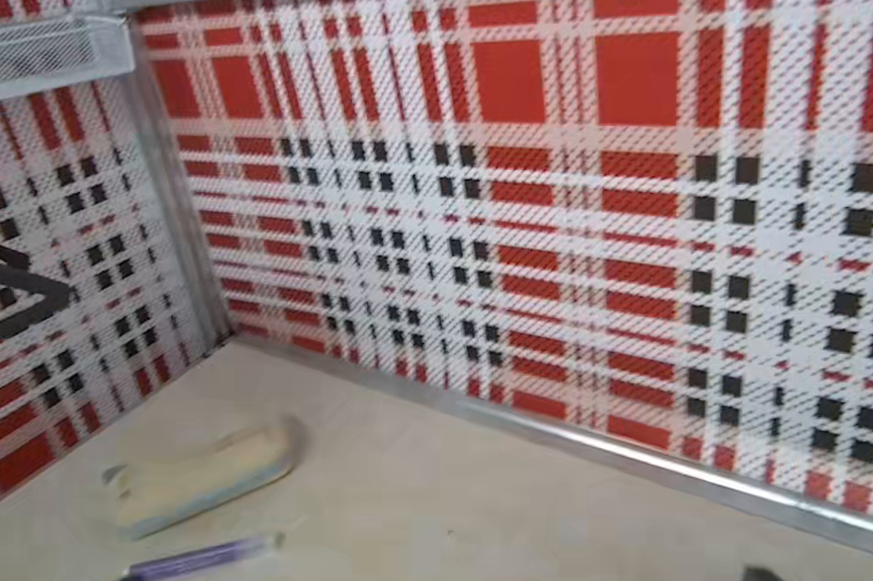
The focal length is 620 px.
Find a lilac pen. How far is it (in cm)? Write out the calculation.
Position in the image: (198, 558)
Edge pixels: (130, 576), (282, 541)
Size in the image = √((282 − 130)² + (576 − 541)²) = 156 px
Actual size ≈ 13.7 cm
Depth = focal length × actual size / size in the image = 620 × 13.7 / 156 = 54.4 cm
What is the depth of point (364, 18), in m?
0.605
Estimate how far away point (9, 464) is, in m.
0.748
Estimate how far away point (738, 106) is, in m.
0.467
